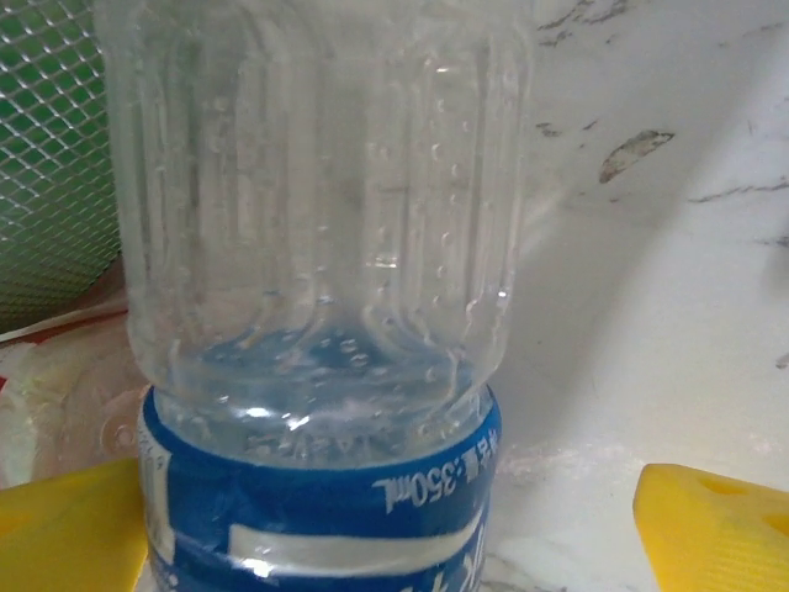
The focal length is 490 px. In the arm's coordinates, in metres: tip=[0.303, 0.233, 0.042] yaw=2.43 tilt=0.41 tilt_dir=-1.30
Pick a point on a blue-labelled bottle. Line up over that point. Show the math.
Blue-labelled bottle: pixel (318, 153)
Going straight down, the gripper lands at: (397, 487)
Error right in the image ≈ -0.029 m
Error up in the image ≈ 0.065 m
Image right, in the arm's axes = (cos(yaw), sin(yaw)) = (cos(2.43), sin(2.43)) = (-0.757, 0.653)
Image up, in the arm's axes = (-sin(yaw), cos(yaw)) = (-0.653, -0.757)
Move = error right * image right + error up * image up = -0.029 * (-0.757, 0.653) + 0.065 * (-0.653, -0.757) = (-0.020, -0.068) m
New position = tip + move = (0.303, 0.233) + (-0.020, -0.068) = (0.283, 0.165) m
Length of the move = sqrt((-0.020)^2 + (-0.068)^2) = 0.071 m
Lined up before the move (within 0.02 m)? 0.071 >= 0.02, so no
